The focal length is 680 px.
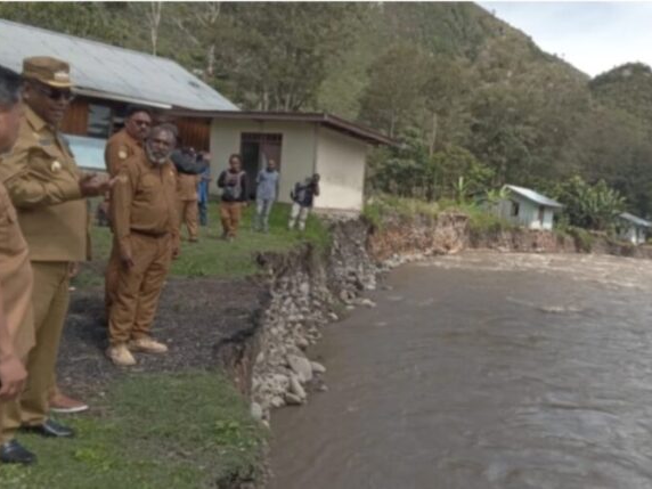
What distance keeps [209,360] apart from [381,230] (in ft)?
58.0

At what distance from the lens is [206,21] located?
34167 mm

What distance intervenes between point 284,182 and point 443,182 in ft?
62.0

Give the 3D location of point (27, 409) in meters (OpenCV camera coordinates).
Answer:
(-1.65, 0.91, 3.79)

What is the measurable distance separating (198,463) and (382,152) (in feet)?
105

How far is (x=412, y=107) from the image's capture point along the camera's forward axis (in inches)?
1567

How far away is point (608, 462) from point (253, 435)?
4508mm

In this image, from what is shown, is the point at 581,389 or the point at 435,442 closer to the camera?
the point at 435,442

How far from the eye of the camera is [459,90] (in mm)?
46540

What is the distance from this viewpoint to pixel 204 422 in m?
4.43

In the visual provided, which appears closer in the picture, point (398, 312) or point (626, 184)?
point (398, 312)

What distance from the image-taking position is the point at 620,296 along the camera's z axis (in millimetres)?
20013

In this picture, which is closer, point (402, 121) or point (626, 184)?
point (402, 121)

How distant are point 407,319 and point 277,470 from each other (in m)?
7.66

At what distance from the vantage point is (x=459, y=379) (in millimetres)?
9735

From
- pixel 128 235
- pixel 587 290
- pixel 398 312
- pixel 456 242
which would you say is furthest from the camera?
pixel 456 242

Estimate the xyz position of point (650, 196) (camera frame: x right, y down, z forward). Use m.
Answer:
(28.07, -4.14, 58.51)

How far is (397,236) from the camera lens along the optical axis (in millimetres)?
24726

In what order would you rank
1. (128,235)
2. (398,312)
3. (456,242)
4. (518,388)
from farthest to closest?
1. (456,242)
2. (398,312)
3. (518,388)
4. (128,235)

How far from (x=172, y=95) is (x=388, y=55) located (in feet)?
71.7

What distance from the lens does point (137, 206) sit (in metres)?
5.17

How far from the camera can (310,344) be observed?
11006 millimetres

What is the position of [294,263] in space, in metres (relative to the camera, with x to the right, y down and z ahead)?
(-0.58, 0.36, 12.59)
